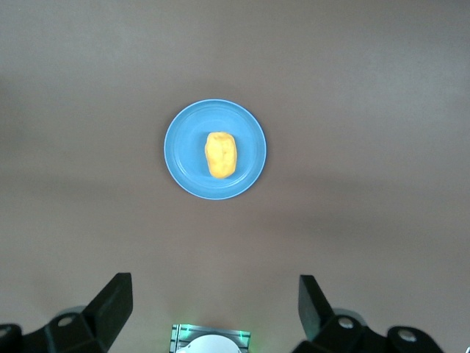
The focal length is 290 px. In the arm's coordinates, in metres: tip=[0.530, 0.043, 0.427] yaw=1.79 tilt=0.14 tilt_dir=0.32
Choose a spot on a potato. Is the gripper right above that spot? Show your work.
Potato: at (220, 154)
Where the gripper would land: (226, 158)
Gap right in the image ≈ -0.009 m
Gap up in the image ≈ 0.008 m
Image right, in the arm's axes = (cos(yaw), sin(yaw)) = (cos(1.79), sin(1.79)) = (-0.217, 0.976)
Image up, in the arm's axes = (-sin(yaw), cos(yaw)) = (-0.976, -0.217)
Move = gap right × image right + gap up × image up = -0.009 × (-0.217, 0.976) + 0.008 × (-0.976, -0.217) = (-0.006, -0.011) m
Goal = tip + move = (0.530, 0.043) + (-0.006, -0.011) = (0.524, 0.032) m
Length of the move = √((-0.006)² + (-0.011)²) = 0.013 m
Lined up (within 0.02 m)? 0.013 < 0.02, so yes
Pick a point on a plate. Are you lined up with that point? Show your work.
Plate: at (183, 148)
Where the gripper would land: (226, 158)
Gap right in the image ≈ -0.086 m
Gap up in the image ≈ 0.014 m
Image right, in the arm's axes = (cos(yaw), sin(yaw)) = (cos(1.79), sin(1.79)) = (-0.217, 0.976)
Image up, in the arm's axes = (-sin(yaw), cos(yaw)) = (-0.976, -0.217)
Move = gap right × image right + gap up × image up = -0.086 × (-0.217, 0.976) + 0.014 × (-0.976, -0.217) = (0.005, -0.087) m
Goal = tip + move = (0.530, 0.043) + (0.005, -0.087) = (0.535, -0.044) m
Length of the move = √(0.005² + (-0.087)²) = 0.087 m
Lined up (within 0.02 m)? 0.087 ≥ 0.02, so no
